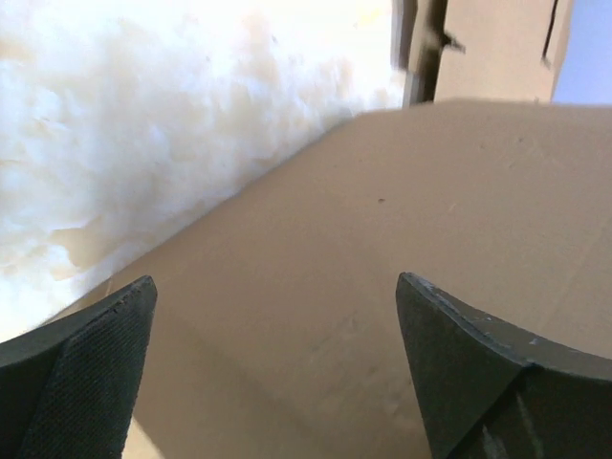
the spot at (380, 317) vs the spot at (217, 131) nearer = spot at (380, 317)
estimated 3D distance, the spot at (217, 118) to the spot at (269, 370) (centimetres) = 19.0
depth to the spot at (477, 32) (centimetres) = 48.8
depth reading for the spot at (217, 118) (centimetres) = 28.9
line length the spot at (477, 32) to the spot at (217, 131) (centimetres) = 36.3
